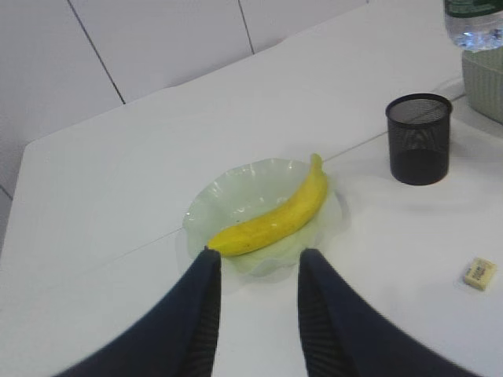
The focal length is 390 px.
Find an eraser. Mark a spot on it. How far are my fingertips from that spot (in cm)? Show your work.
Where the fingertips would meet: at (259, 277), depth: about 12.0 cm
Eraser: at (479, 272), depth: about 41.7 cm
Forward = object depth - fingertip depth = 41.7 - 12.0 = 29.7 cm
Right of the fingertips: about 24.1 cm
Down from the fingertips: about 7.3 cm
Distance = sqrt(forward^2 + right^2 + down^2) = sqrt(29.7^2 + 24.1^2 + 7.3^2) = 38.9 cm
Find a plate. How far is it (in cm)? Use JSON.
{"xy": [212, 212], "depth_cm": 57.4}
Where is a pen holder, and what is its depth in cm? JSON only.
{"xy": [419, 137], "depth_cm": 50.5}
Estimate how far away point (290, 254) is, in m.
0.515
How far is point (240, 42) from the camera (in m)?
1.098
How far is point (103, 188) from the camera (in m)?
0.757
